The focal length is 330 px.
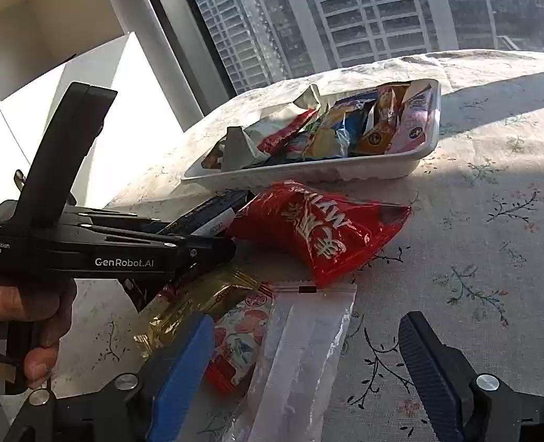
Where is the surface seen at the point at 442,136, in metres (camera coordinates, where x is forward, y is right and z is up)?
(0.278, 0.163, 0.084)

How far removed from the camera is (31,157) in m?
0.484

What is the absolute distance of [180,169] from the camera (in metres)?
0.491

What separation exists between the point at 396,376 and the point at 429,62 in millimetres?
564

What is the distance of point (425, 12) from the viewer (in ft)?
1.707

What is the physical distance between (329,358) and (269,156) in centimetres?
23.6

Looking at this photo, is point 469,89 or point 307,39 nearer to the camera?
point 469,89

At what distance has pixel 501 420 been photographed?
4.7 cm

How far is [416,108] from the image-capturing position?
0.265m

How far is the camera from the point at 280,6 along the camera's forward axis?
65.1 centimetres

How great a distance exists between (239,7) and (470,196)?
0.748 meters

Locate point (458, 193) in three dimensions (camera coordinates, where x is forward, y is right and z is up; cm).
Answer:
(20.9, 13.5, 2.1)

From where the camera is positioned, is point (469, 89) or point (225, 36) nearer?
point (469, 89)

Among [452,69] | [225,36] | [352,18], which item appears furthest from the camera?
[225,36]

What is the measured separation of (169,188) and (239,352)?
13.13 inches

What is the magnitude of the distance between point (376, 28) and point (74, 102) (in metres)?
0.663

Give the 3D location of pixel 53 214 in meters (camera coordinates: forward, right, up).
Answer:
(0.145, -0.116, 0.004)

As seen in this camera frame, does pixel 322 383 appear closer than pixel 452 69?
Yes

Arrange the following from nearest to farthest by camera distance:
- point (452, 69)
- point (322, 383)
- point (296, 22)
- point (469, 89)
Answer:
point (322, 383), point (469, 89), point (452, 69), point (296, 22)

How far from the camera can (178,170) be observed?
49.6cm

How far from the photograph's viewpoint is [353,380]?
13.8 centimetres

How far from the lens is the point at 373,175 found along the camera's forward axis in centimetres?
25.5

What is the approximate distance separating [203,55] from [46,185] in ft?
2.485
